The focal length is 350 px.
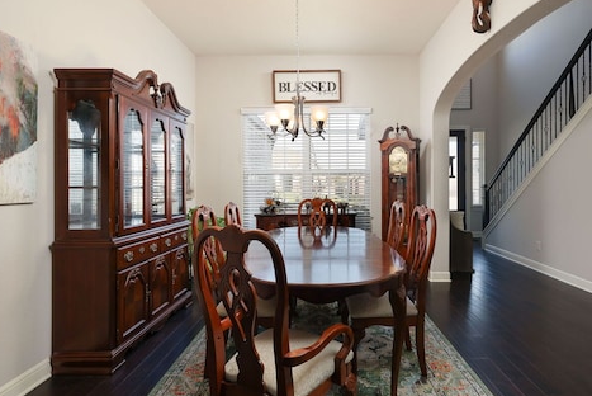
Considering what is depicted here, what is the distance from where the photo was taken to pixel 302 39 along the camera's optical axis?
4502 millimetres

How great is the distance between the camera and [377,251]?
2439mm

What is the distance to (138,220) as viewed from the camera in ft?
9.70

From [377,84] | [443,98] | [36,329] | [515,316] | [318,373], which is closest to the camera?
[318,373]

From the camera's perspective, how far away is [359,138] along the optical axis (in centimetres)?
510

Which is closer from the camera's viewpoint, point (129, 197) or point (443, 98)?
point (129, 197)

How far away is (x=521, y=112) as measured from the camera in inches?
244

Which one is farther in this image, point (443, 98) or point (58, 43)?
point (443, 98)

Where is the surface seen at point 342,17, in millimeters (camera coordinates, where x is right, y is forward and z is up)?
(543, 3828, 2042)

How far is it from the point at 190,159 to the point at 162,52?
4.70 feet

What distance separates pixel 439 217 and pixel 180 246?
3050 millimetres

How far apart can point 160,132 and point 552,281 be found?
4826mm

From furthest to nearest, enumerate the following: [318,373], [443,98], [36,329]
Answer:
1. [443,98]
2. [36,329]
3. [318,373]

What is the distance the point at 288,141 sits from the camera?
5205mm

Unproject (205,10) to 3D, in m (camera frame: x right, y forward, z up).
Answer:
(-0.95, 3.81, 2.03)

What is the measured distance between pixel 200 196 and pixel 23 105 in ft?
10.1

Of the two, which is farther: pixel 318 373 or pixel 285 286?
pixel 318 373

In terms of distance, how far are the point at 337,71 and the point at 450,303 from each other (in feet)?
11.3

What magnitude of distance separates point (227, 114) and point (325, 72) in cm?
157

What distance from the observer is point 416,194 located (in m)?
4.60

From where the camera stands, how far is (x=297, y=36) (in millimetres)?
4387

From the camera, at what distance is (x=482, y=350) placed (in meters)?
2.53

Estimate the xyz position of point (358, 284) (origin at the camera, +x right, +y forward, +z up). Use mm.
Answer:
(309, 1684, -419)
